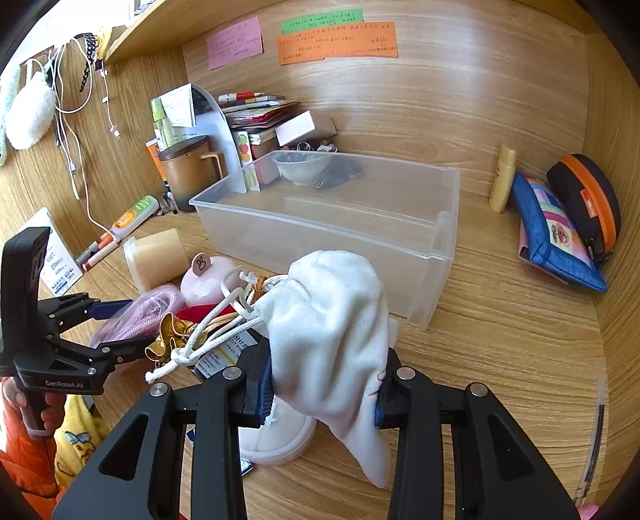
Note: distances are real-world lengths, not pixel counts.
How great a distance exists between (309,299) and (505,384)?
171 mm

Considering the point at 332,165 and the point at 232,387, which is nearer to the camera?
the point at 232,387

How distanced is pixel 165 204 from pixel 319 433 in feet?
1.50

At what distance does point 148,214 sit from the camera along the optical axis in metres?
0.39

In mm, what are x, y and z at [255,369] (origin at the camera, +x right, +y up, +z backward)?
(-22, -37, -81)

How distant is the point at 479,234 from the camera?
10.32 inches

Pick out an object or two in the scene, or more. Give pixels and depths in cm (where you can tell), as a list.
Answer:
- clear plastic storage box (400,247)
- white drawstring cloth pouch (328,320): 8.2 cm

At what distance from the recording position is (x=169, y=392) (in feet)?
0.21

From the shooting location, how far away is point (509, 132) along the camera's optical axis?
0.790 feet

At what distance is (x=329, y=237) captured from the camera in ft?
0.56

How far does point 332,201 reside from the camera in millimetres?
345

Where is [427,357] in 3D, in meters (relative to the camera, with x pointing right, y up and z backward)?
(0.084, -0.069, -0.164)

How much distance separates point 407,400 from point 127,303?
0.24 m

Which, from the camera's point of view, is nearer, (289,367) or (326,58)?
(289,367)

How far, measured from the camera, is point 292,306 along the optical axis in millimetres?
87

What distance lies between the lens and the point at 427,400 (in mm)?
62

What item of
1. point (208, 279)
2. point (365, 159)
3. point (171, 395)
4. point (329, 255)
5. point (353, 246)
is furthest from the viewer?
point (365, 159)

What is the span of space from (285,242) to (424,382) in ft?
0.52
